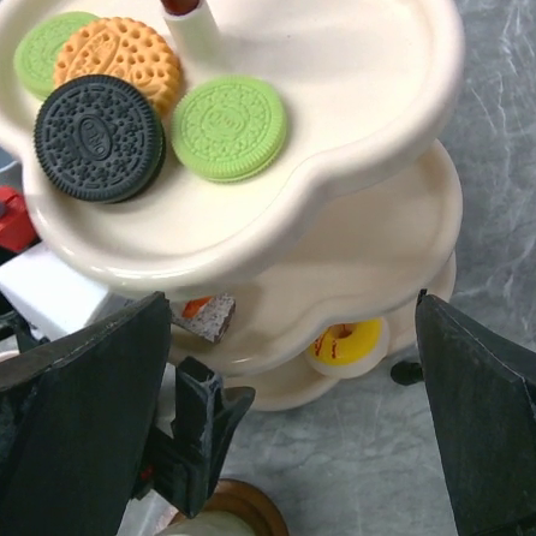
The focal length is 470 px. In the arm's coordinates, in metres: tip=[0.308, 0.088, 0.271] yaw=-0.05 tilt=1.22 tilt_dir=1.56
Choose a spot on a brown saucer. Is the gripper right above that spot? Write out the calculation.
Brown saucer: pixel (234, 496)
Going straight down, the gripper lands at: (339, 366)
Offset right in the image ≈ -0.084 m
Offset up in the image ≈ -0.094 m
Image right, in the arm's axes = (cos(yaw), sin(yaw)) = (cos(-0.05), sin(-0.05)) = (0.999, -0.050)
Image up, in the arm's axes = (-sin(yaw), cos(yaw)) = (0.050, 0.999)
Move = offset right × image right + offset up × image up = -0.084 × (0.999, -0.050) + (-0.094) × (0.050, 0.999) = (-0.089, -0.090) m
Target = tip + move = (0.308, 0.088) + (-0.089, -0.090) = (0.219, -0.002) m
Length of the move = √((-0.089)² + (-0.090)²) = 0.127 m
Lined up (within 0.02 m)? 0.127 ≥ 0.02, so no
